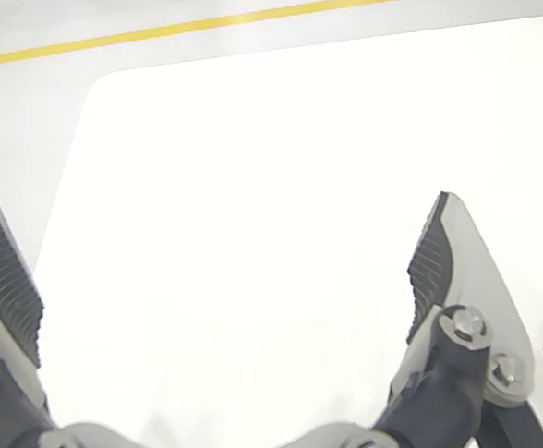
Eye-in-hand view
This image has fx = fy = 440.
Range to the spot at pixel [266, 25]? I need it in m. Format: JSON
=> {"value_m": 1.866}
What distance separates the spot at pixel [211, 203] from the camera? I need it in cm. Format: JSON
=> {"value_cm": 32.3}
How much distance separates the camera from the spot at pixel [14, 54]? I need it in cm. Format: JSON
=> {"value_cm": 191.8}
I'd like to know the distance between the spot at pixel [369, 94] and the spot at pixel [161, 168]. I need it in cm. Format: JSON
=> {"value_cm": 19.0}
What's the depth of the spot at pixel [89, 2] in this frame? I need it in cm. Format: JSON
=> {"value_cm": 219.9}
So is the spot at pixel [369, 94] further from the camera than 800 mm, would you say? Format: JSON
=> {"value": false}
